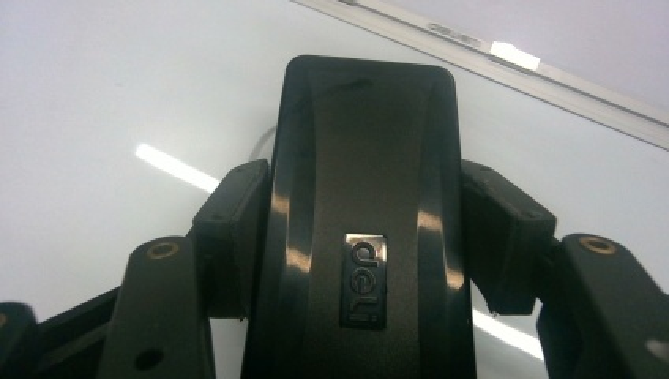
between the black eraser at x=363, y=119 and the spot at x=639, y=206 which is further from camera
Answer: The spot at x=639, y=206.
Say whether the spot at x=231, y=68 sits closer to the lens than the spot at x=633, y=18 does. (Y/N)
Answer: Y.
Check whether the distance from the camera to the spot at x=251, y=341 exceeds 3 centimetres. (Y/N)
Answer: Y.
How far back from the lens is the spot at x=40, y=49 (cm)? Round it. Say it as you would aloud.
Answer: Thirteen centimetres.
What's the distance from my viewpoint to the spot at x=647, y=119 (cm)? Round it. Say it as you would aloud.
Answer: Fourteen centimetres.
how far the spot at x=231, y=68 from the black eraser at x=363, y=119
Use cm. Round it. Say it as you would aloud.
Answer: Seven centimetres.
